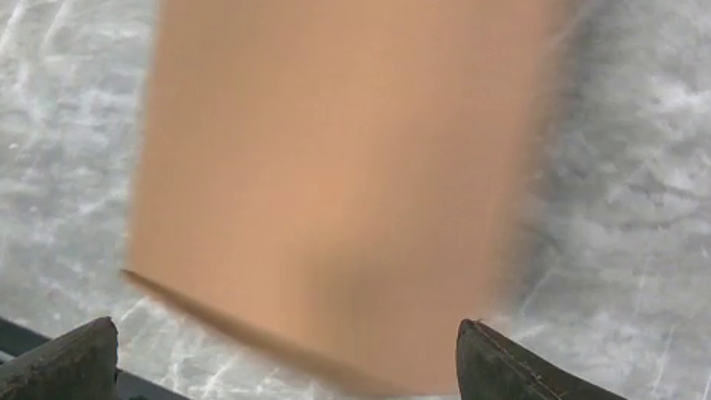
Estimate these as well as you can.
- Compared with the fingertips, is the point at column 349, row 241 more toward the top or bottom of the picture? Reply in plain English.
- The point at column 349, row 241 is nearer the top of the picture than the fingertips.
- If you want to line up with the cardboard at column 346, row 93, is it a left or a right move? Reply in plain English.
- Pretty sure it's right.
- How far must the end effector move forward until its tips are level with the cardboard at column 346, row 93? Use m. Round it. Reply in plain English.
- 0.19 meters more.
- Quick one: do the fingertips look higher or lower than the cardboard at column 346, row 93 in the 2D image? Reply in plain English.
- The fingertips are lower in the 2D image.
